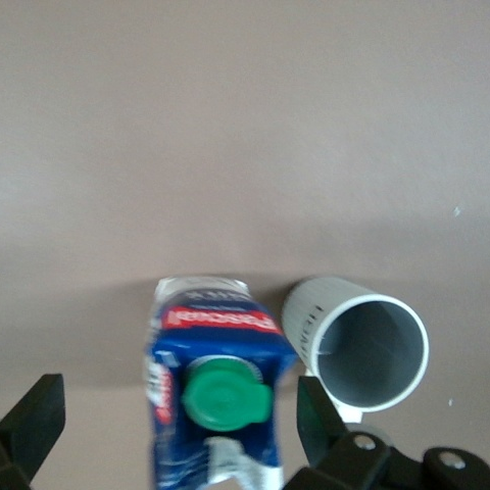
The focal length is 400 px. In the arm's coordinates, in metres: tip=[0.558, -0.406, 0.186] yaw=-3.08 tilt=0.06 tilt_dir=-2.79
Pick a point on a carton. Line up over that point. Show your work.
Carton: at (212, 399)
Where the gripper would land: (180, 396)
Offset right in the picture: about 0.013 m
Offset up in the picture: about 0.000 m
Picture right, in the arm's axes = (cos(yaw), sin(yaw)) = (cos(-3.08), sin(-3.08)) = (-0.998, -0.062)
Picture up, in the arm's axes = (-sin(yaw), cos(yaw)) = (0.062, -0.998)
Move = offset right * picture right + offset up * picture up = 0.013 * (-0.998, -0.062) + 0.000 * (0.062, -0.998) = (-0.013, -0.001) m
New position = tip + move = (0.558, -0.406) + (-0.013, -0.001) = (0.545, -0.407) m
Distance to move = sqrt((-0.013)^2 + (-0.001)^2) = 0.013 m
Lined up before the move (within 0.02 m)? 0.013 < 0.02, so yes
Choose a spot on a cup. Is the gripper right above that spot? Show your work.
Cup: at (370, 352)
Where the gripper would land: (180, 396)
Offset right in the picture: about 0.152 m
Offset up in the picture: about -0.035 m, after correcting for the viewing angle (in raw pixels, the point is above the landing spot)
Picture right, in the arm's axes = (cos(yaw), sin(yaw)) = (cos(-3.08), sin(-3.08)) = (-0.998, -0.062)
Picture up, in the arm's axes = (-sin(yaw), cos(yaw)) = (0.062, -0.998)
Move = offset right * picture right + offset up * picture up = 0.152 * (-0.998, -0.062) + (-0.035) * (0.062, -0.998) = (-0.154, 0.026) m
New position = tip + move = (0.558, -0.406) + (-0.154, 0.026) = (0.404, -0.380) m
Distance to move = sqrt((-0.154)^2 + 0.026^2) = 0.156 m
Lined up (within 0.02 m)? 0.156 >= 0.02, so no
